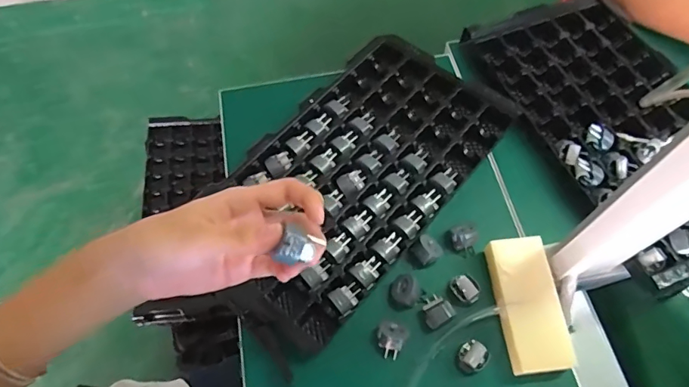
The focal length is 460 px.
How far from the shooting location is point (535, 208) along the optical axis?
0.512 meters

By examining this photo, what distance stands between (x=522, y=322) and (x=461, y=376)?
2.92 inches

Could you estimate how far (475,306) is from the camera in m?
0.443

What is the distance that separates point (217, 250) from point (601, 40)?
53.7 cm

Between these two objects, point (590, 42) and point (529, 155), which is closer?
point (529, 155)

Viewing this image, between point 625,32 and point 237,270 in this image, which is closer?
point 237,270

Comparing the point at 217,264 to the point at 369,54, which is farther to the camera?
the point at 369,54

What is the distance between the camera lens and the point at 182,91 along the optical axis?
167.0cm

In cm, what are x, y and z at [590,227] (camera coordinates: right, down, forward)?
(20.2, 2.8, 38.1)

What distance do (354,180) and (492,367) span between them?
223 millimetres

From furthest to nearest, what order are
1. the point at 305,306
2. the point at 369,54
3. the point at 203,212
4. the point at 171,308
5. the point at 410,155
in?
the point at 171,308
the point at 369,54
the point at 410,155
the point at 305,306
the point at 203,212

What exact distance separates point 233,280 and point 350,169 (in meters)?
0.217

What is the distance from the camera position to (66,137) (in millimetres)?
1684

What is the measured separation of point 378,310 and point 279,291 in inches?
3.88

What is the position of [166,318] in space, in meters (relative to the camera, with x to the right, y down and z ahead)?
(-0.280, 0.197, 0.732)

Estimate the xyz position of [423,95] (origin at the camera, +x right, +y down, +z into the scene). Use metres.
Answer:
(0.092, -0.114, 0.542)

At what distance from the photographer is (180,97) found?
5.489ft

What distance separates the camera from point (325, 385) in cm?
42.2

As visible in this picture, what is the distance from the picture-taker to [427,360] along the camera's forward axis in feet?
1.406

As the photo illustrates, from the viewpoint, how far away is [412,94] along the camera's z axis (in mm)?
541

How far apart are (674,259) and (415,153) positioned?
0.869 ft

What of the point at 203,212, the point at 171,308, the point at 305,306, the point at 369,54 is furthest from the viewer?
the point at 171,308

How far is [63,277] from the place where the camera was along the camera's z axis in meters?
0.313
